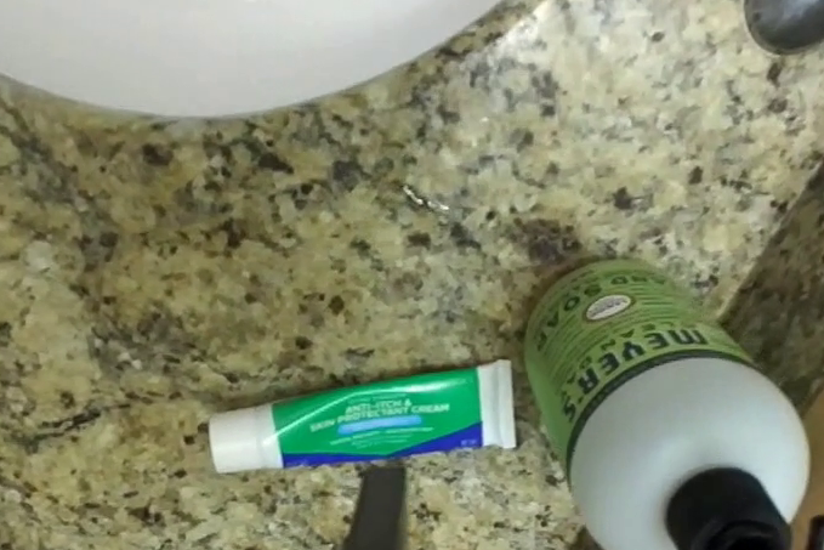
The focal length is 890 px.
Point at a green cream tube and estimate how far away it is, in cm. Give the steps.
Location: (374, 418)
Edge pixels: (209, 434), (512, 403)
Apparent size = sqrt((512 - 209)^2 + (434 - 403)^2) = 305 px
Real size: about 11.5 cm
Depth = focal length * real size / apparent size = 890 * 11.5 / 305 = 33.6 cm
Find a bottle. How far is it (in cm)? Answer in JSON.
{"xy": [671, 437], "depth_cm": 22.4}
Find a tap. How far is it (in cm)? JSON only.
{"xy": [817, 1], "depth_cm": 30.2}
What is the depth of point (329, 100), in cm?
30.2
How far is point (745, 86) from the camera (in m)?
0.316
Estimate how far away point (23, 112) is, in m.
0.293
